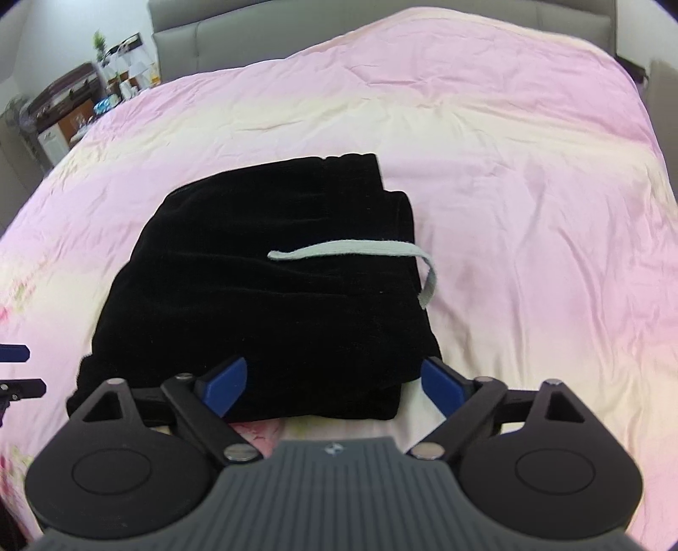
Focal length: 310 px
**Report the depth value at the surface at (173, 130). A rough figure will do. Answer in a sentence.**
The distance from the camera to the surface at (173, 130) is 613 millimetres.

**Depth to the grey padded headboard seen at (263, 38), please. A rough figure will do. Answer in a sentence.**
The range from the camera to the grey padded headboard seen at (263, 38) is 861 millimetres.

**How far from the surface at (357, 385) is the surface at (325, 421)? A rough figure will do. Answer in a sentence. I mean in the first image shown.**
The estimated distance from the surface at (357, 385) to the surface at (325, 421) is 59 millimetres.

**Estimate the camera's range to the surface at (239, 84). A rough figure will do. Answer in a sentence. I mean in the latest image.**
From where the picture was taken, the surface at (239, 84) is about 684 millimetres away.

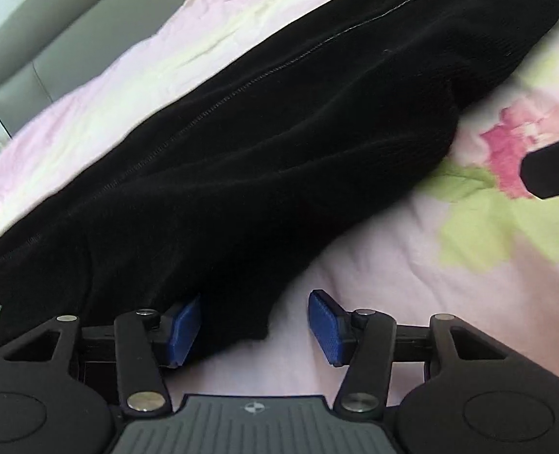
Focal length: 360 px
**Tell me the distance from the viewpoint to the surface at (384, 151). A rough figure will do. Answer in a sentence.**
The surface at (384, 151) lies at roughly 163 millimetres from the camera.

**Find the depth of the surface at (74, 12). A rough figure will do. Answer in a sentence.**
From the lens, the surface at (74, 12) is about 960 millimetres away.

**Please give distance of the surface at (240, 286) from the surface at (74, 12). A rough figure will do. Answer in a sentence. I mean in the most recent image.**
The 3D distance between the surface at (240, 286) and the surface at (74, 12) comes to 1324 millimetres.

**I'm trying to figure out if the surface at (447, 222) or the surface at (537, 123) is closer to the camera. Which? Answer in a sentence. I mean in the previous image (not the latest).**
Of the surface at (447, 222) and the surface at (537, 123), the lower depth value goes to the surface at (447, 222).

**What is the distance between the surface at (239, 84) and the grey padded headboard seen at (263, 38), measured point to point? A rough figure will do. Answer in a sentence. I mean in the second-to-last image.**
The real-world distance between the surface at (239, 84) and the grey padded headboard seen at (263, 38) is approximately 400 millimetres.

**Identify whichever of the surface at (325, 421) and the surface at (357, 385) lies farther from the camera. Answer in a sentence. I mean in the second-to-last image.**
From the camera's viewpoint, the farther of the surface at (325, 421) and the surface at (357, 385) is the surface at (325, 421).

